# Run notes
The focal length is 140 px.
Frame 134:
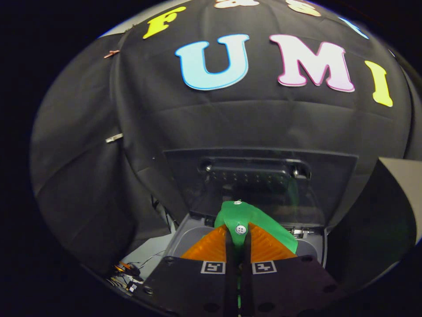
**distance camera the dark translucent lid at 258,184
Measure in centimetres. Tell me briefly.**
The depth is 23.6 cm.

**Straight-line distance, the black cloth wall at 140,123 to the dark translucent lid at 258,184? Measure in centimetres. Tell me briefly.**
I'd say 75.3 cm.

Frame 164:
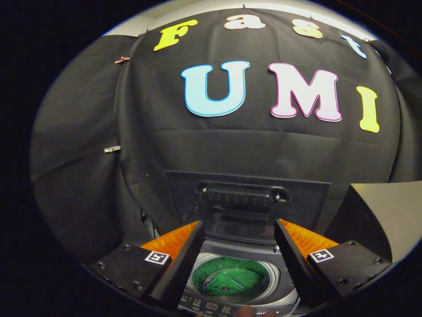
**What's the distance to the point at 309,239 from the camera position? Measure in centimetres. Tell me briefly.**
Roughly 7.8 cm.

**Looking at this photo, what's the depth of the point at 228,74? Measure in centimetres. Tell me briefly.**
I'd say 56.3 cm.

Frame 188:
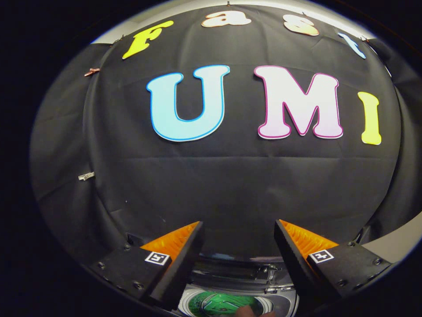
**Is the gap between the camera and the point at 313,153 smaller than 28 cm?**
No.

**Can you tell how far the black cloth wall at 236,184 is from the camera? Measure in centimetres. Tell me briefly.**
It's roughly 50.8 cm from the lens.

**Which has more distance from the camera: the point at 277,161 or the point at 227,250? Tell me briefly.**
The point at 227,250 is further away.

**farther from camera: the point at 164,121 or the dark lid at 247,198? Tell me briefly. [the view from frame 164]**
The point at 164,121, it's more distant.

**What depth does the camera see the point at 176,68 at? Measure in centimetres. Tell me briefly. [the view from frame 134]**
About 52.8 cm from the camera.

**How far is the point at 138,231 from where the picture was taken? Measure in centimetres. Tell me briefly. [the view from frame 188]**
Somewhere near 70.5 cm.

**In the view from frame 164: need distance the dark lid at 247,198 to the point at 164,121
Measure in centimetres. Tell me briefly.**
The distance is about 61.3 cm.

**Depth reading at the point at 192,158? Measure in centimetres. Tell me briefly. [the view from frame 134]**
Its depth is about 26.4 cm.

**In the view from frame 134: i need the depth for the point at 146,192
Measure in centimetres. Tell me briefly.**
About 95.2 cm.

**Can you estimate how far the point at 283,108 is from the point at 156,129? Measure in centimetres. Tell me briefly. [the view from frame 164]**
I get 63.5 cm.

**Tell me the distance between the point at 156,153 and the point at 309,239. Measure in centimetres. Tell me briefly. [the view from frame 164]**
They're about 79.3 cm apart.

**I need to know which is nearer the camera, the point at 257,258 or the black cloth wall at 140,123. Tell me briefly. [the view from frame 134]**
The point at 257,258 is closer.

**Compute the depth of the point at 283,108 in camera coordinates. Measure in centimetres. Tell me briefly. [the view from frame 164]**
53.6 cm, roughly.

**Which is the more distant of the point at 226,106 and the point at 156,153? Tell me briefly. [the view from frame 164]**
The point at 156,153 sits farther back.

